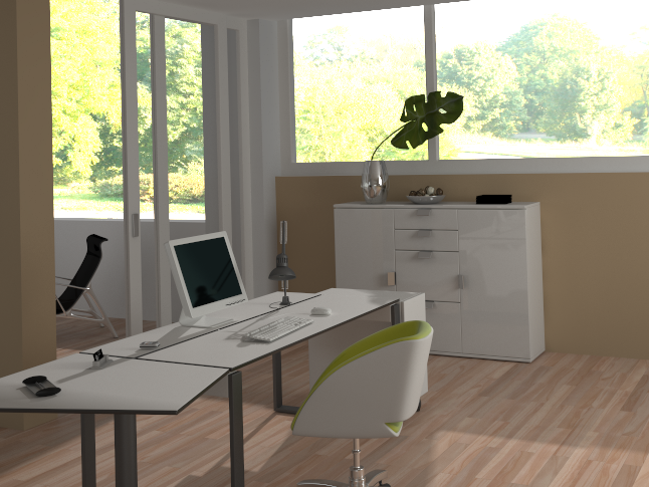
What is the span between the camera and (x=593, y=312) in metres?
6.35

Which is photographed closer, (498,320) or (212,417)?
(212,417)

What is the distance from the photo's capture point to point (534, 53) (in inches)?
253

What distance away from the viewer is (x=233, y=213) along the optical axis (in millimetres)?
7267

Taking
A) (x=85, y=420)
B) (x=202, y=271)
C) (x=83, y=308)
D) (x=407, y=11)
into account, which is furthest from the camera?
(x=83, y=308)

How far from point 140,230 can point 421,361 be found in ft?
10.4

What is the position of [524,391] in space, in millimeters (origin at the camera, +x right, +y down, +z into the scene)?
(1243, 906, 5602)

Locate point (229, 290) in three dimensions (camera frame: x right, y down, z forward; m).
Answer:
(-0.48, 0.23, 4.57)

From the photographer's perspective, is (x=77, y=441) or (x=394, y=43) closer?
(x=77, y=441)

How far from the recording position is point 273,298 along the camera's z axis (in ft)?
16.9

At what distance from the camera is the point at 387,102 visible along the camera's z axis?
7.06m

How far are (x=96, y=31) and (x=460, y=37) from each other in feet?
31.1

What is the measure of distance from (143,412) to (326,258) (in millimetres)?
4343

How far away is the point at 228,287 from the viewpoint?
457cm

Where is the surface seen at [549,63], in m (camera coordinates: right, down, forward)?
(1.67, -1.32, 6.38)

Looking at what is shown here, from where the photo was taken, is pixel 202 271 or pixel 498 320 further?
pixel 498 320

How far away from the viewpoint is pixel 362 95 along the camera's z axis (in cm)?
717

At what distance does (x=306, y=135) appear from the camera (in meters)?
7.46

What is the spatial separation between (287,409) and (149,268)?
5.26 ft

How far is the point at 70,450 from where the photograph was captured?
4.91 m

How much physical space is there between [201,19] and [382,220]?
2065mm

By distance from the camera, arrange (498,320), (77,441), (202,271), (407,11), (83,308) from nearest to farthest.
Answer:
(202,271), (77,441), (498,320), (407,11), (83,308)

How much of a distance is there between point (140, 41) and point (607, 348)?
3.94 m
